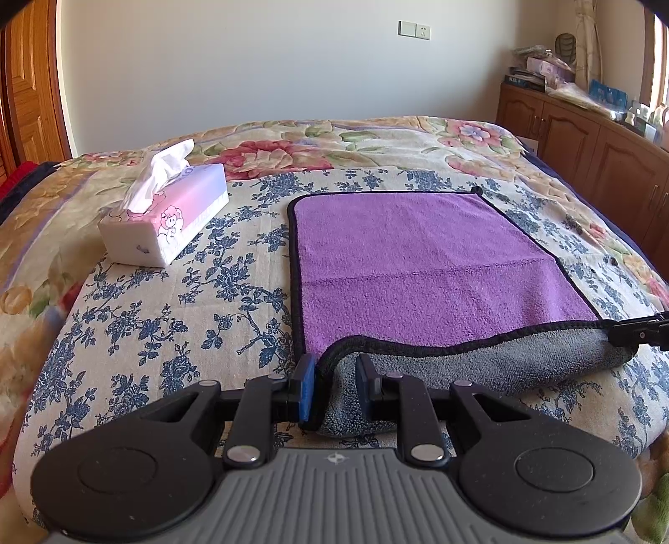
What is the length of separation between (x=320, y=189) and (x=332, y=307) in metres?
0.25

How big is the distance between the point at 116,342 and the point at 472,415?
25.5 centimetres

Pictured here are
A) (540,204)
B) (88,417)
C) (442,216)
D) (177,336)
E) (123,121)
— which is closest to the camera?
(88,417)

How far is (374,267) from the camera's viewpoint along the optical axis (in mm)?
280

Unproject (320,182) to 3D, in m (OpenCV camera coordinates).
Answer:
(-0.027, -0.161, 0.449)

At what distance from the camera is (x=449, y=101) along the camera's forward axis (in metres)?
1.45

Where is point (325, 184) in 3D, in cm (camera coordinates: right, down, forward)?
(-1.8, -15.6, 44.5)

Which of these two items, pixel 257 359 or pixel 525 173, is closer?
pixel 257 359

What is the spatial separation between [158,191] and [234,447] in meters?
0.33

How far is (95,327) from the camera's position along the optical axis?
215mm

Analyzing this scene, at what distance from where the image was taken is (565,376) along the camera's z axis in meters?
0.17

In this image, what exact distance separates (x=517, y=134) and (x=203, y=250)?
1.78 m

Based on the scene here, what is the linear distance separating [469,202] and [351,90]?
4.344ft

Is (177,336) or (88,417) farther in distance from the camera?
(177,336)

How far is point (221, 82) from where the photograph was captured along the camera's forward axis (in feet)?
4.03

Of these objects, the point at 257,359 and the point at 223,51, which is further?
the point at 223,51

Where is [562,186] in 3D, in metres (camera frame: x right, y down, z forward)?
(0.554, -0.256, 0.591)

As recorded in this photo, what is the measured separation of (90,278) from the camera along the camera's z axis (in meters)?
0.27

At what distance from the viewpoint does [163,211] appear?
263 mm

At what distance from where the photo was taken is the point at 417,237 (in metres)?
0.33

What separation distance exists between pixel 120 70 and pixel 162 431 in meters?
1.87

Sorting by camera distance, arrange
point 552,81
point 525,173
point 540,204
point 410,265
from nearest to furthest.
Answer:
point 410,265
point 540,204
point 525,173
point 552,81

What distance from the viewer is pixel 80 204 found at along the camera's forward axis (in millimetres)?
439
